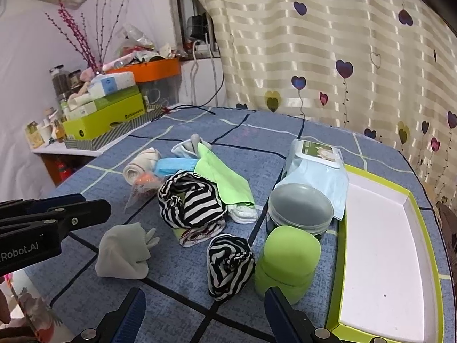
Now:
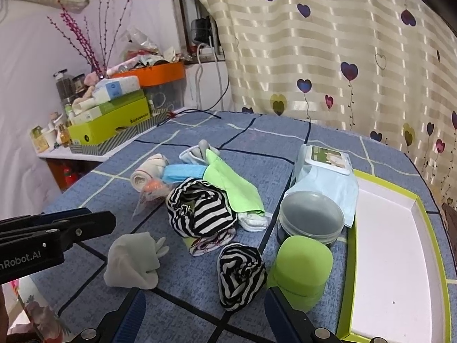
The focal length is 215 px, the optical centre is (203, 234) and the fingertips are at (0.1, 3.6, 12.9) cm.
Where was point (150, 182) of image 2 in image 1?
[142, 175]
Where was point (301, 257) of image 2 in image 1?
[289, 248]
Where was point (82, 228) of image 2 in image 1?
[78, 217]
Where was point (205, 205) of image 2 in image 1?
[195, 196]
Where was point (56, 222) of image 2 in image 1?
[52, 210]
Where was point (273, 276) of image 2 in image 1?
[261, 265]
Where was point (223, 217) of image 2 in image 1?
[213, 209]
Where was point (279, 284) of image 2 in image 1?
[268, 274]
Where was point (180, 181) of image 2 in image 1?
[171, 174]
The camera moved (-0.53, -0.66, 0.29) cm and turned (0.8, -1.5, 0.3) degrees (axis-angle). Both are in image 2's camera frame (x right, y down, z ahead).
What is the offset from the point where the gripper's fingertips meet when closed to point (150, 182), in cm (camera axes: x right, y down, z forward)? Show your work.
Match in image 1: (142, 175)
Lens distortion: small
Corrected for the turn = (142, 175) rotated by (-0.8, 1.5, -0.3) degrees = (148, 179)
Shift in y = 179 - 182 = -3 px, too small to triangulate
Depth by eye ≈ 30.5 cm
Right of the camera ≈ -7.9 cm
Down from the camera ≈ -7.8 cm
Offset = (right, down, depth) - fingertips = (-7.9, -7.8, 30.5) - (0.1, 3.6, 12.9) = (-8.0, -11.4, 17.6) cm
Between the fingers? no
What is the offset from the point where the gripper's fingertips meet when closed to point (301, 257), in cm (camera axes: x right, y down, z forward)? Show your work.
Match in image 1: (289, 248)
Lens distortion: small
Corrected for the turn = (289, 248) rotated by (-0.8, 1.5, -0.3) degrees = (296, 251)
Shift in y = 251 - 257 = -6 px, too small to triangulate
Depth by eye ≈ 16.0 cm
Right of the camera ≈ 7.9 cm
Down from the camera ≈ 1.8 cm
Offset = (right, down, depth) - fingertips = (7.9, 1.8, 16.0) - (0.1, 3.6, 12.9) = (7.8, -1.8, 3.1) cm
Between the fingers? no
